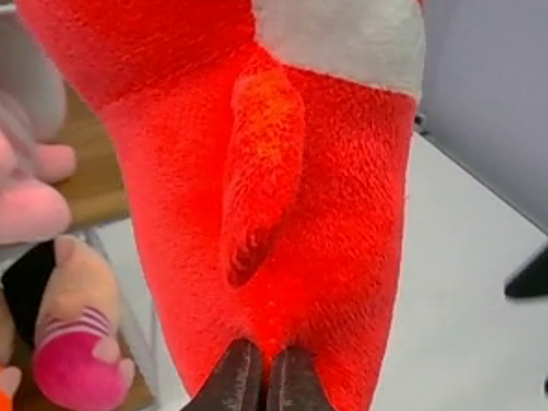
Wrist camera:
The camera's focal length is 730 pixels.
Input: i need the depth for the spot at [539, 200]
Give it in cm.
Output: Roughly 98.0 centimetres.
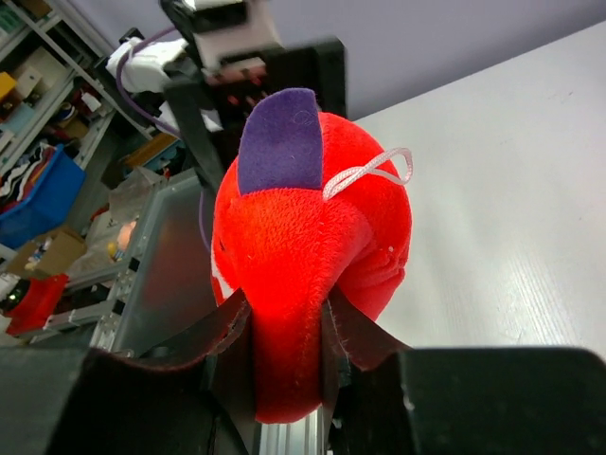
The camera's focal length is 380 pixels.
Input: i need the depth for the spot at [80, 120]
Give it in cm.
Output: Roughly 235.4 centimetres.
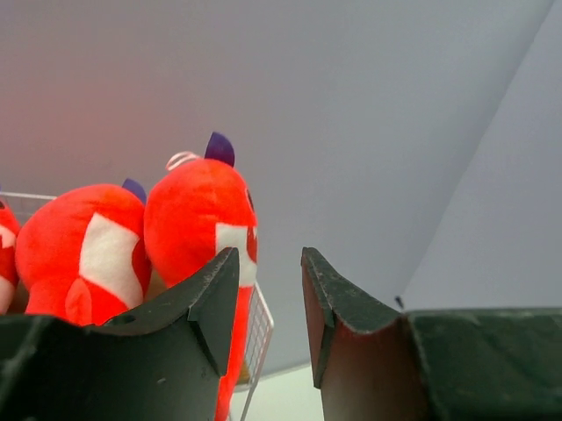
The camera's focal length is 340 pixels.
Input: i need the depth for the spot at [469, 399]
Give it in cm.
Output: Roughly 3.0 centimetres.
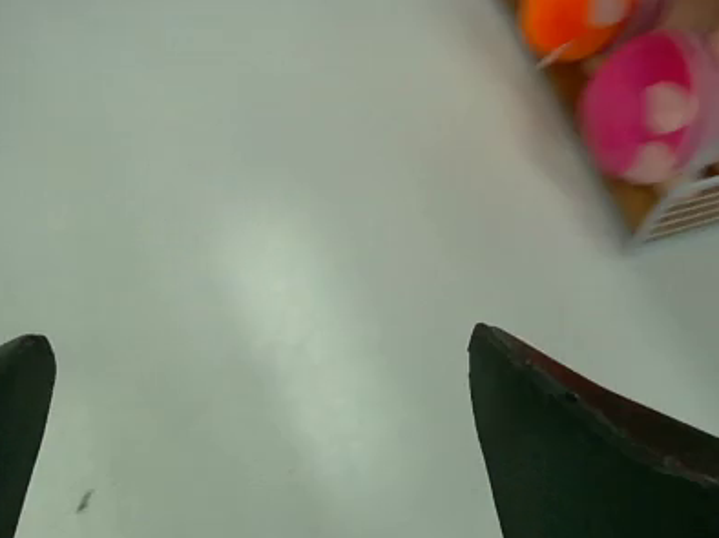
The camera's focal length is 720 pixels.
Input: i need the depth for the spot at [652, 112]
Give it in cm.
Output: Roughly 41.4 centimetres.
